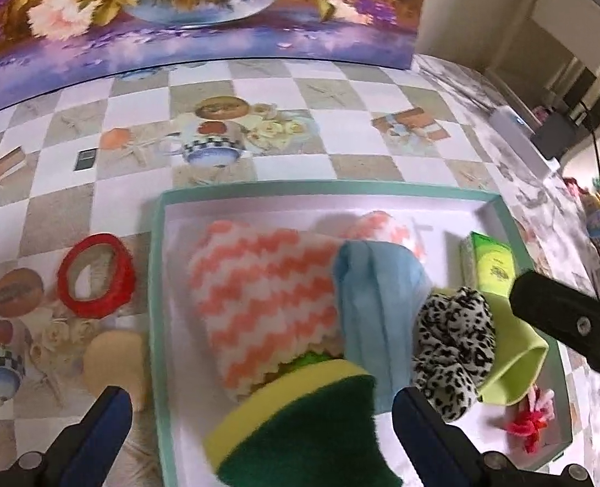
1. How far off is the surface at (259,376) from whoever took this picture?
15.7cm
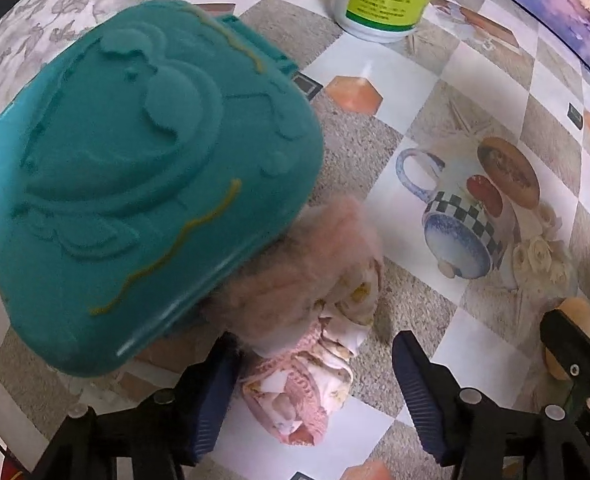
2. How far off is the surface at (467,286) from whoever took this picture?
13.2cm
